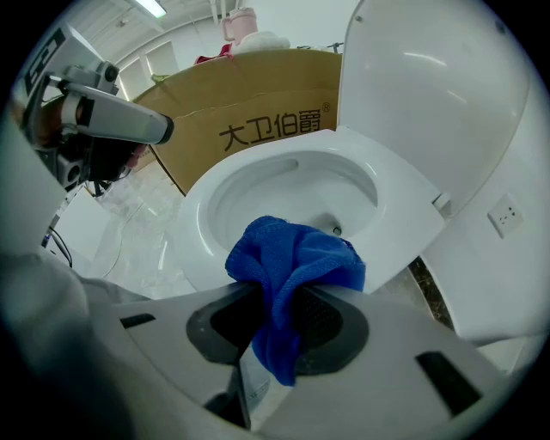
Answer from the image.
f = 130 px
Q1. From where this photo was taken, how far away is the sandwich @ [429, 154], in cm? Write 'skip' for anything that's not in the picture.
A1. skip

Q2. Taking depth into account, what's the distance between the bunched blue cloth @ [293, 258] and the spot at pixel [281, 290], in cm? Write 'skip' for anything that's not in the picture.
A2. About 2.8 centimeters.

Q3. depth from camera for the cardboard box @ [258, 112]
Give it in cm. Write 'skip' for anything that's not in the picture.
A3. About 33.3 centimeters.

